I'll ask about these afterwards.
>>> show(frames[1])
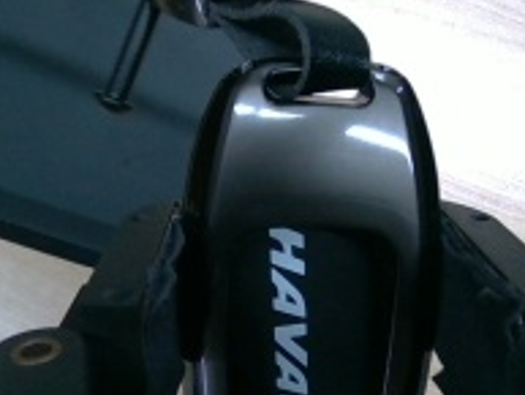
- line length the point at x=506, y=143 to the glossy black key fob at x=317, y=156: 0.248 m.
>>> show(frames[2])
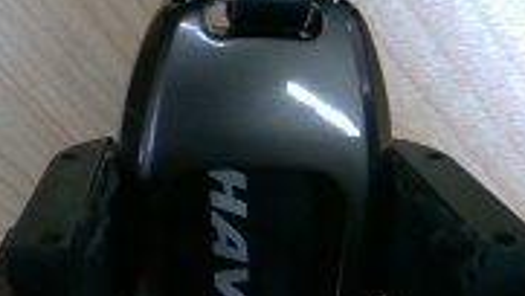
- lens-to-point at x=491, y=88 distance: 0.145 m.
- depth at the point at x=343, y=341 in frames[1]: 0.093 m.
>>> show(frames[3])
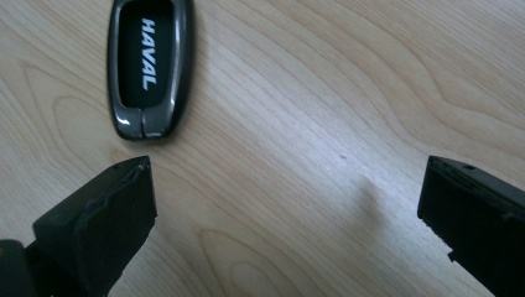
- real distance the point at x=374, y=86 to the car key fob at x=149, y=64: 0.108 m.
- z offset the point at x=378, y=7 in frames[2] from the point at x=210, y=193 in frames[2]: 0.057 m.
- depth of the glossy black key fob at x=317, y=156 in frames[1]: 0.089 m.
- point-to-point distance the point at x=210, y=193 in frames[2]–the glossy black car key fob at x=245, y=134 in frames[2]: 0.009 m.
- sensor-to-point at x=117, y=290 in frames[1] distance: 0.076 m.
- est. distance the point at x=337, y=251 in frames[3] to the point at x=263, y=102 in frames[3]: 0.075 m.
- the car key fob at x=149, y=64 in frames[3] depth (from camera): 0.127 m.
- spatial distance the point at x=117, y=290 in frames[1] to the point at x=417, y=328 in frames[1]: 0.047 m.
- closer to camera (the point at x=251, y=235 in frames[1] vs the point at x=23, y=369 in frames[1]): The point at x=23, y=369 in frames[1].
